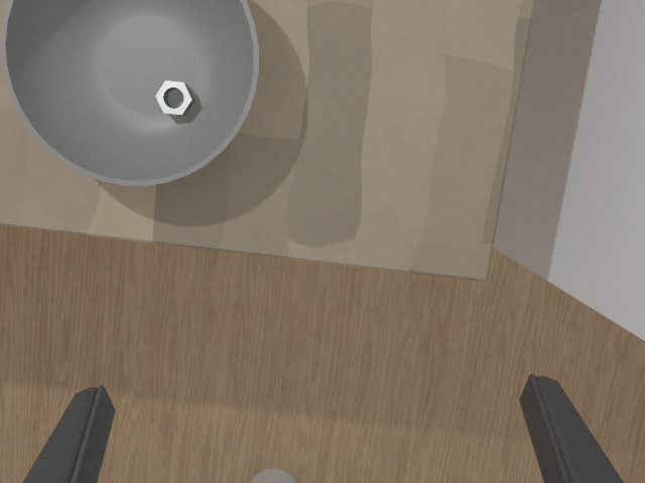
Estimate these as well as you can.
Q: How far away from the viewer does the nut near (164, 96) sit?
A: 0.35 m
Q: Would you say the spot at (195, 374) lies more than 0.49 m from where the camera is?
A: yes
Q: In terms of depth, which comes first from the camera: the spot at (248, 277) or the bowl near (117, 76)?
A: the bowl near (117, 76)
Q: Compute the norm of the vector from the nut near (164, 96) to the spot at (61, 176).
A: 0.09 m
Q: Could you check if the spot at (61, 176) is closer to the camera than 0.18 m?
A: no
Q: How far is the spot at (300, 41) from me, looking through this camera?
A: 0.36 m
